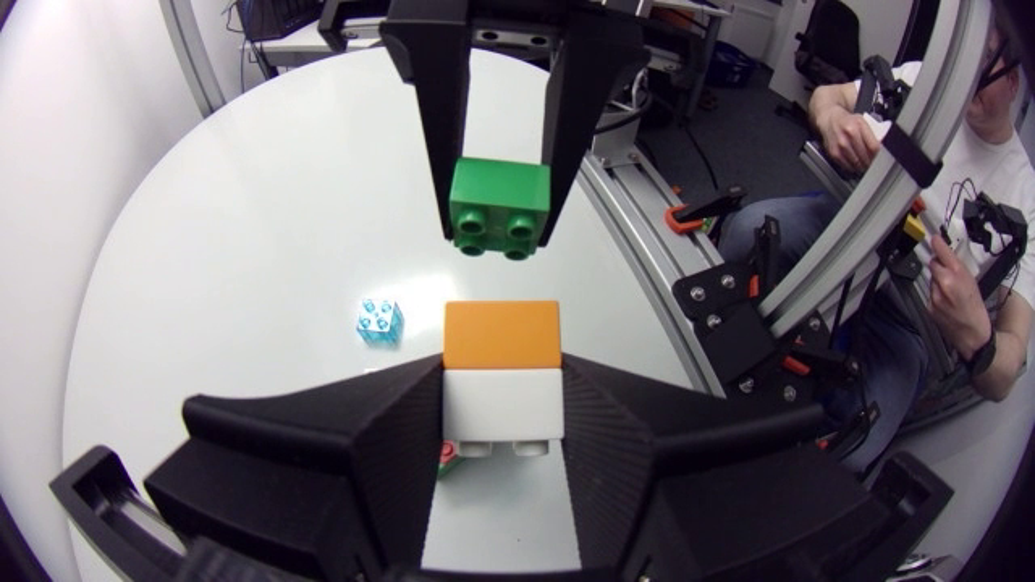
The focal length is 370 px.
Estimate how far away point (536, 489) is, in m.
0.237
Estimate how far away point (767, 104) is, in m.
2.056
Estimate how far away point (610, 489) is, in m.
0.049
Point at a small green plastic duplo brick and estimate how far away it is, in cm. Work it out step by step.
Location: (498, 204)
Edges: (449, 203), (547, 214)
Size in pixels = √((547 - 449)² + (214 - 203)²) = 99 px
Real size ≈ 3.0 cm
Distance = focal length · real size / size in pixels = 370 · 3.0 / 99 = 11.2 cm
